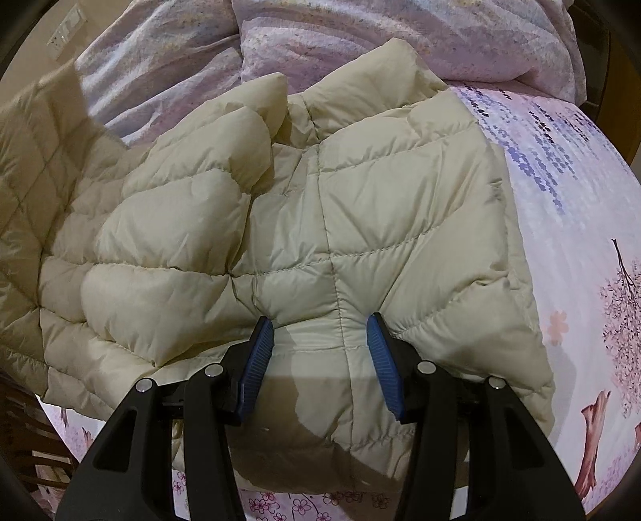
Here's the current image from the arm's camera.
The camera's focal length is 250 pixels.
> Distance, the point at [231, 408] to the point at [404, 219], in m? Just the number.
0.105
> Camera distance of the point at [342, 339], in m? Just the number.
0.112
> Distance from camera: which is greater, the point at [367, 166] or the point at [317, 404]?
point at [367, 166]
> Compare the depth of the point at [231, 408] and the point at [175, 72]; which is closer to the camera?
point at [231, 408]
> Where along the depth axis is the point at [404, 219], counting from the camera, in m? Just the number.
0.112
> What is the distance between the point at [175, 72] and the point at [314, 77], measured point to point, in m? Just the number.
0.244
> What's the distance from my viewpoint to the point at [314, 77], in m? Just the number.
0.266
